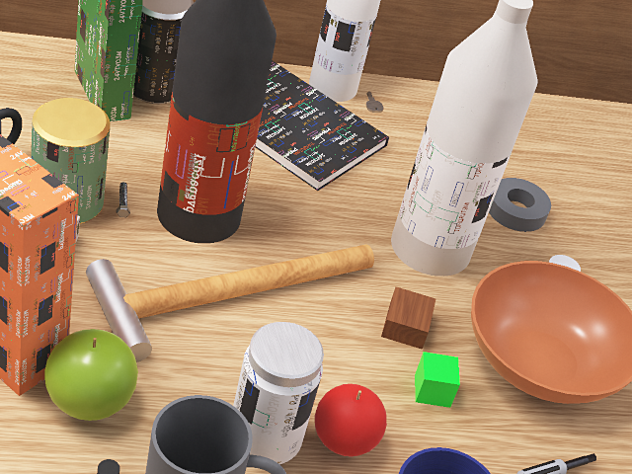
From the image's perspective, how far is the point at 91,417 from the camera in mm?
1003

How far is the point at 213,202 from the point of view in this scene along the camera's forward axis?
46.47 inches

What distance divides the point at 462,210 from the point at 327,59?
0.314 meters

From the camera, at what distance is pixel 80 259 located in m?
1.169

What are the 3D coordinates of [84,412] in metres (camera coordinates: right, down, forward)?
(-0.193, 0.146, 0.996)

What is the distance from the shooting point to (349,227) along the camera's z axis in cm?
127.6

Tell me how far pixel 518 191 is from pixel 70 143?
0.515 metres

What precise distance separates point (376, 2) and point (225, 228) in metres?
0.336

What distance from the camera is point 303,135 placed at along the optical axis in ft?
4.445

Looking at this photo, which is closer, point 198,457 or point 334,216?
point 198,457

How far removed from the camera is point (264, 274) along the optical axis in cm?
116.6

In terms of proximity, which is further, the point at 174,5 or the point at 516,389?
the point at 174,5

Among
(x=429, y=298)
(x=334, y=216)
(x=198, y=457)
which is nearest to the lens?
(x=198, y=457)

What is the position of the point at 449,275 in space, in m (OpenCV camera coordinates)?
(0.140, 0.040, 1.250)

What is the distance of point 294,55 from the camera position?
1.636 m

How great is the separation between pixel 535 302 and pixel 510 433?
0.543 ft

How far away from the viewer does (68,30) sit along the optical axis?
62.37 inches

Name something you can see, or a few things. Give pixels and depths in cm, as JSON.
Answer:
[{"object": "hammer", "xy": [208, 289], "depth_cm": 113.9}, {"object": "block", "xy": [409, 318], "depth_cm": 115.8}]
